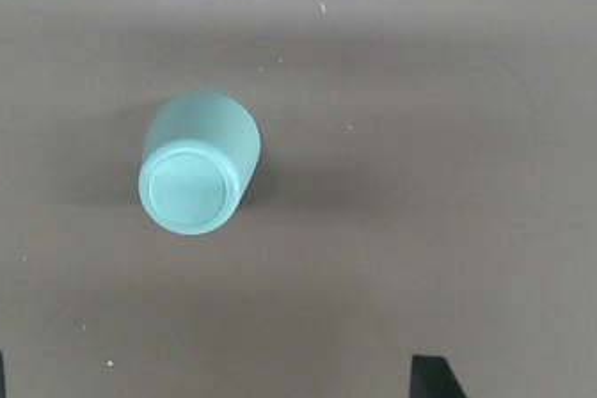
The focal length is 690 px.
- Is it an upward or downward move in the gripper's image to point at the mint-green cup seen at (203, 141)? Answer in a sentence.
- To point right at the mint-green cup seen at (203, 141), the image-frame shift for the gripper is up.
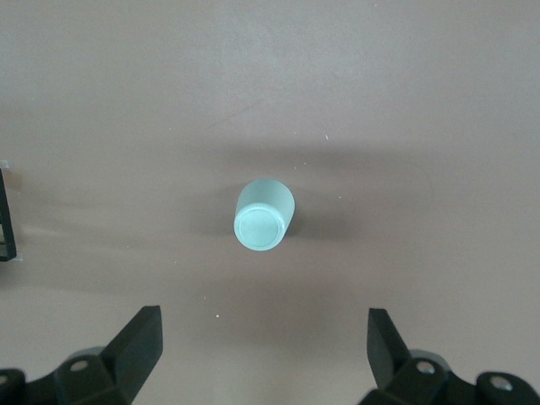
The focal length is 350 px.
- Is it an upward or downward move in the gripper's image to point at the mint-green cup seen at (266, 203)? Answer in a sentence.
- To point right at the mint-green cup seen at (266, 203), the image-frame shift for the gripper is up.
